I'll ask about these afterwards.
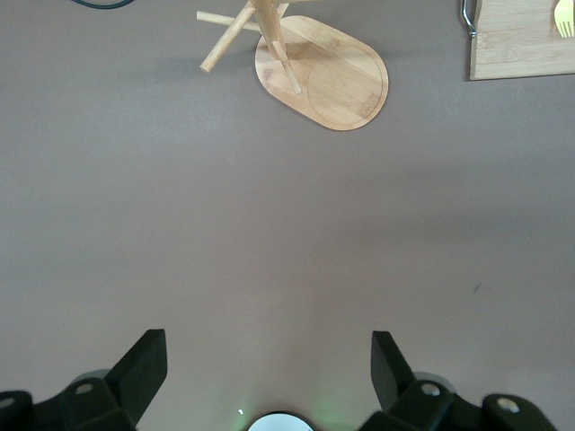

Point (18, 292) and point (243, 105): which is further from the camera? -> point (18, 292)
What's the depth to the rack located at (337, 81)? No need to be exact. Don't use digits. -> fifty-five centimetres
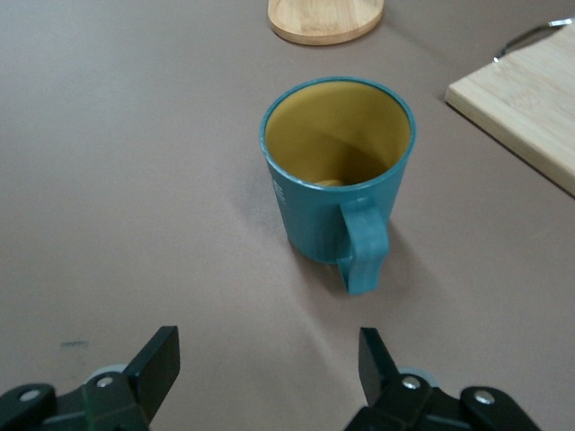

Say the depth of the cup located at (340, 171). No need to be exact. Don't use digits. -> twenty-seven centimetres
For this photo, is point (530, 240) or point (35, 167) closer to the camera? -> point (530, 240)
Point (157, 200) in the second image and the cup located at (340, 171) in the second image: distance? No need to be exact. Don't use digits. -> sixteen centimetres
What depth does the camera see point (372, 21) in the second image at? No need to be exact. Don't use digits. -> thirty-nine centimetres
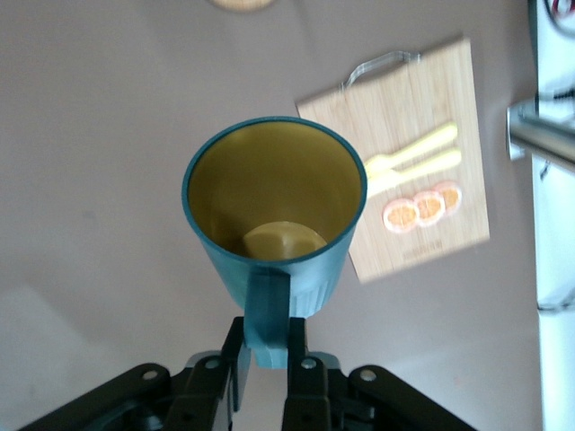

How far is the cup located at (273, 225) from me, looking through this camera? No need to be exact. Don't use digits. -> twenty-four centimetres
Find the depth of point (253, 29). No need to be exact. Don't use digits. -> forty-four centimetres
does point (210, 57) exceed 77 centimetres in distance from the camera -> nope
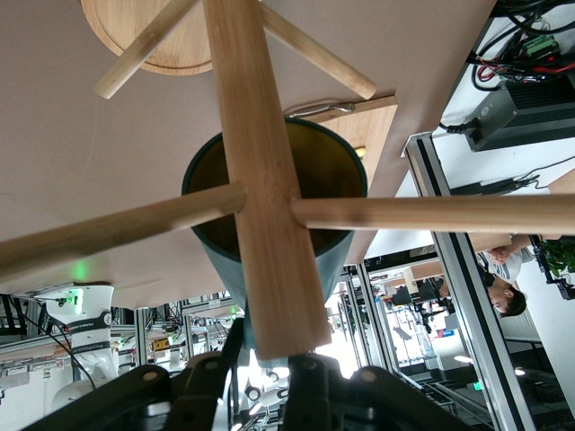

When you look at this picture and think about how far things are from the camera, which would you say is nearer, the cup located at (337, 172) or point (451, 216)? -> point (451, 216)
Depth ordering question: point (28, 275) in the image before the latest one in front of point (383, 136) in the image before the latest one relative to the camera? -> nope
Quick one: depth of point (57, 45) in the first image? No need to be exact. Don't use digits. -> fifty-six centimetres
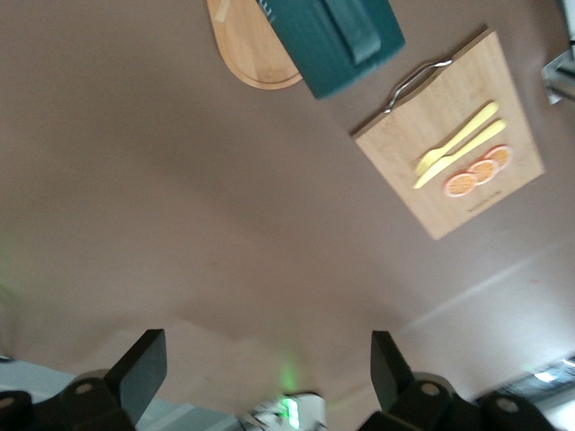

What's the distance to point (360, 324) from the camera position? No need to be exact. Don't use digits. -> ninety-three centimetres
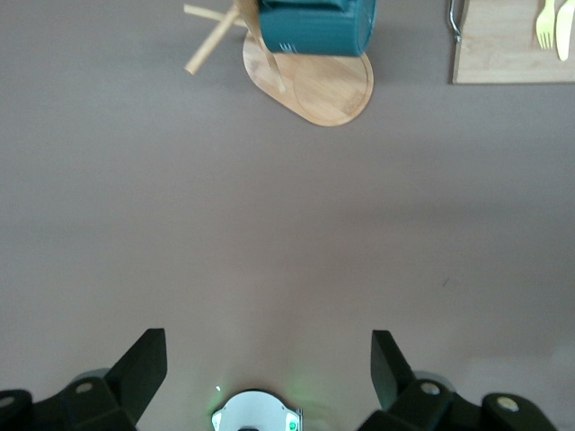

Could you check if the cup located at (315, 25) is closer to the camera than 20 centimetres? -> nope
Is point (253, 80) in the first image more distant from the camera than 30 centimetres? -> yep
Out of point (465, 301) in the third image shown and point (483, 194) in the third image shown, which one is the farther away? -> point (465, 301) in the third image shown
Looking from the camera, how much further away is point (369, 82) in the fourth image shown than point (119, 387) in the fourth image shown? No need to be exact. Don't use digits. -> nine centimetres
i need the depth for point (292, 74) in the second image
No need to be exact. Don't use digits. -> thirty-seven centimetres
